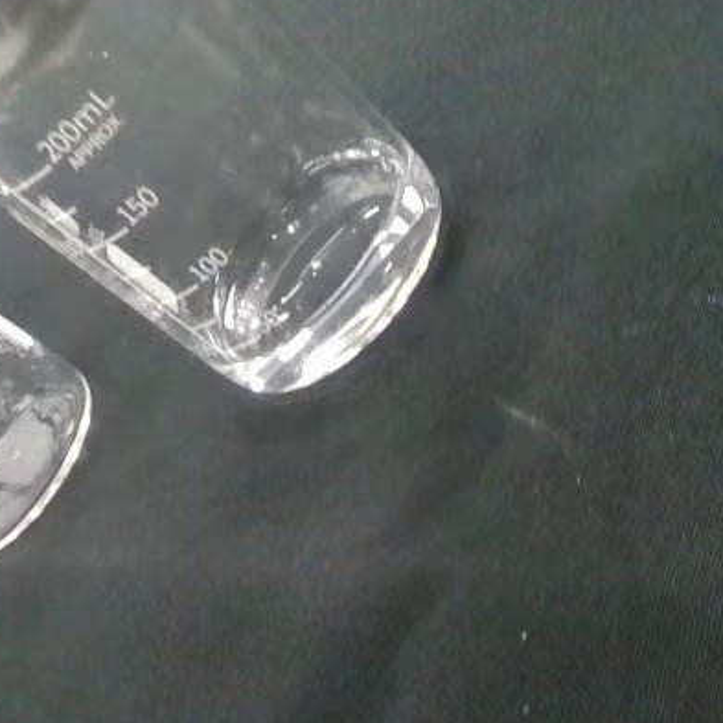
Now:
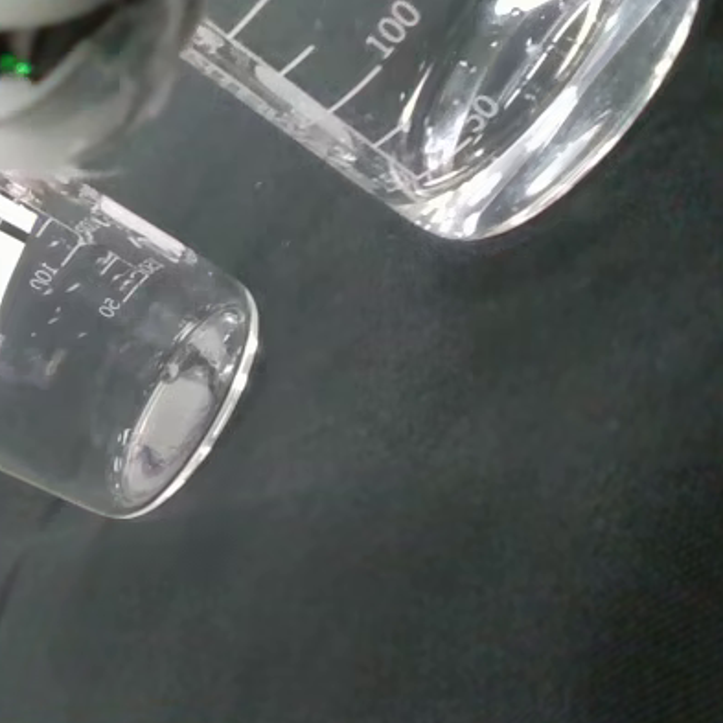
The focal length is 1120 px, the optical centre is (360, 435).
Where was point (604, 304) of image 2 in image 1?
[337, 471]
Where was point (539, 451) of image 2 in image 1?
[281, 572]
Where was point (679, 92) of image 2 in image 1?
[408, 323]
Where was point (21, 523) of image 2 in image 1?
out of view
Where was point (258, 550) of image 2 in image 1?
[72, 610]
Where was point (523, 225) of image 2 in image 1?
[298, 390]
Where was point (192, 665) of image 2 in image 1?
[9, 696]
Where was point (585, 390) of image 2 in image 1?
[316, 534]
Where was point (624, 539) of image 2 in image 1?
[321, 647]
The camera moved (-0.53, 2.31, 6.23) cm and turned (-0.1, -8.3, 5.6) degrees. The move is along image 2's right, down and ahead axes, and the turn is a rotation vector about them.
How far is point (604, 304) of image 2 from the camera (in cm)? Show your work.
In image 1: (337, 471)
Lens distortion: small
Without the rotation = (337, 471) rotated by (0.1, 8.3, -5.6) degrees = (503, 463)
Disparity in y = 463 − 304 = 159 px
Pixels from centre = 463 − 435 = 28 px
Depth = (focal length × move down − pixels from centre × move ahead) ÷ disparity = (1120 × 2.31 − 28 × 6.23) ÷ 159 = (2587.2 − 174.44) ÷ 159 = 2412.76 ÷ 159 = 15.2 cm
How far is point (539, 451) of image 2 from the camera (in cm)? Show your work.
In image 1: (281, 572)
Lens distortion: small
Without the rotation = (281, 572) rotated by (0.1, 8.3, -5.6) degrees = (457, 569)
Disparity in y = 569 − 451 = 118 px
Pixels from centre = 569 − 435 = 134 px
Depth = (focal length × move down − pixels from centre × move ahead) ÷ disparity = (1120 × 2.31 − 134 × 6.23) ÷ 118 = (2587.2 − 834.82) ÷ 118 = 1752.38 ÷ 118 = 14.9 cm
